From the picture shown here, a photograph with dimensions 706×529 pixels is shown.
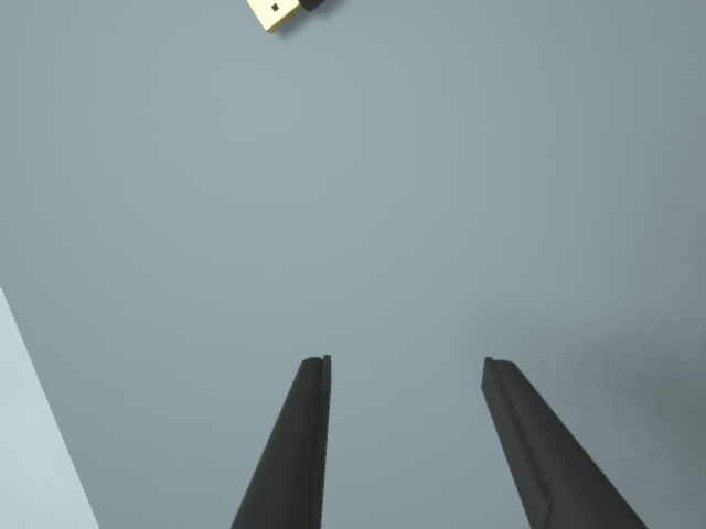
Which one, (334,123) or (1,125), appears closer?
(334,123)

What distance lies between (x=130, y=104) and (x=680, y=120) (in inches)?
6.17

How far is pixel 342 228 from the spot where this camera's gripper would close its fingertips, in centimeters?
7.3

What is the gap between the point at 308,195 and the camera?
0.16 meters

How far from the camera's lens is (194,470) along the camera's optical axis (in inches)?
7.66

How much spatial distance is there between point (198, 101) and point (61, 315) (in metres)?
0.09

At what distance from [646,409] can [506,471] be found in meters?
0.05

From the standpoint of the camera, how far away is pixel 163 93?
16.4 cm

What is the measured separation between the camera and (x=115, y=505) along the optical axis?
20.6cm

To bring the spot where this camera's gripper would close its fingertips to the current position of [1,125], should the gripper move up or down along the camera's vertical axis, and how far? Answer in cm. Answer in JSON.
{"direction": "up", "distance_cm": 6.6}

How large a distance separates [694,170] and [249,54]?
0.411 feet

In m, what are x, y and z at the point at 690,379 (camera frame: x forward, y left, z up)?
(0.151, -0.095, -0.033)

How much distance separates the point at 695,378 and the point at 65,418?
212 millimetres

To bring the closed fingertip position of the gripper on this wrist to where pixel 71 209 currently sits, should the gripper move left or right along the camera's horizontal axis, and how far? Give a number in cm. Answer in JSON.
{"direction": "left", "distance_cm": 10.5}

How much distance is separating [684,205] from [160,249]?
0.15 metres

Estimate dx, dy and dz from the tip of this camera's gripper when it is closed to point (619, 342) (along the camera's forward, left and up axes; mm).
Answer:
(56, -66, -3)

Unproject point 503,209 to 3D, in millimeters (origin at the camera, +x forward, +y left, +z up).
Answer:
(151, -43, 15)

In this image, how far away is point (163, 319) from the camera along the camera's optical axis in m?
0.18

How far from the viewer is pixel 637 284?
0.488 ft

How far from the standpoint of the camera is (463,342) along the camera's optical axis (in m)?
0.16

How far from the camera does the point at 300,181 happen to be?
0.16 metres

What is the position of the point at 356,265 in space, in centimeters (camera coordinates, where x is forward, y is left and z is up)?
(16.4, -0.1, 0.0)

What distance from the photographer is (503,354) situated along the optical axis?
0.16m

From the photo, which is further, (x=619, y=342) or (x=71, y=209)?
(x=71, y=209)
